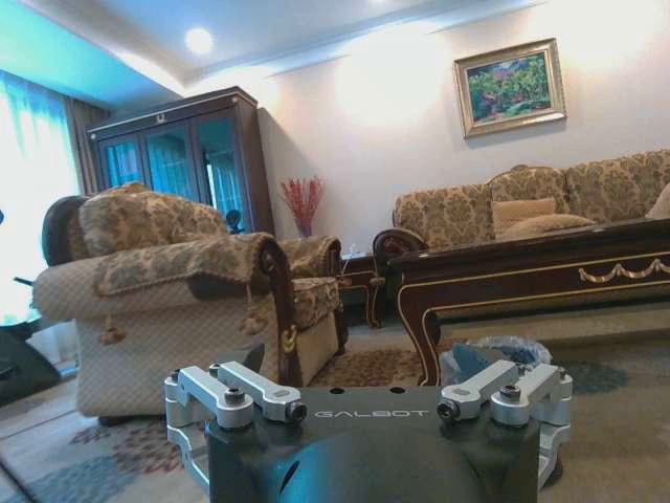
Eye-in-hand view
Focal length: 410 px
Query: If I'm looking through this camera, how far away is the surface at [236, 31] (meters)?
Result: 3.494 meters
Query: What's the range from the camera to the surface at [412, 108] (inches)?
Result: 141.8 inches
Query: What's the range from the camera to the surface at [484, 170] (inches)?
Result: 137.2 inches
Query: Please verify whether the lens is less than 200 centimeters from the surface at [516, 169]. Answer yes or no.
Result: No
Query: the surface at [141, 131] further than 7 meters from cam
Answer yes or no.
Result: No
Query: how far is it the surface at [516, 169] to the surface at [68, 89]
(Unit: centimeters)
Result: 395.6 centimeters
